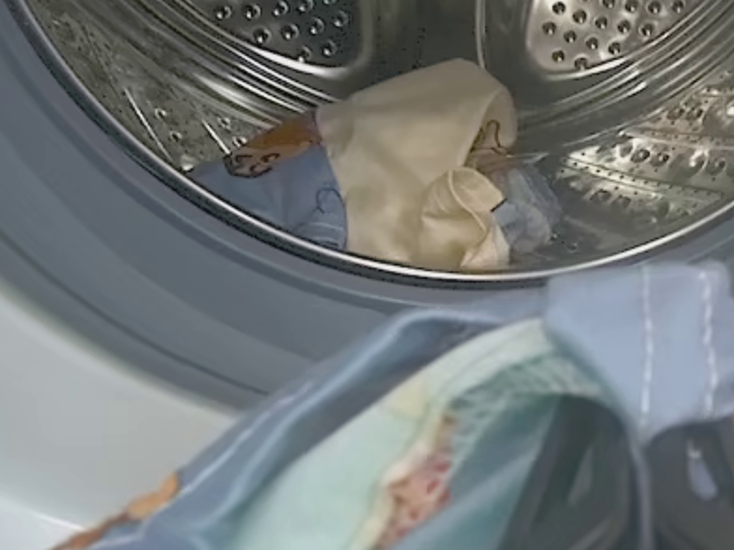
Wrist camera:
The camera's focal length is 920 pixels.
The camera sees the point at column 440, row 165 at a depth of 42.4 centimetres.
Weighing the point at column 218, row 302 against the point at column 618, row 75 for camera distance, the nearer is the point at column 218, row 302.
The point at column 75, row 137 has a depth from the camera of 31.3 centimetres.
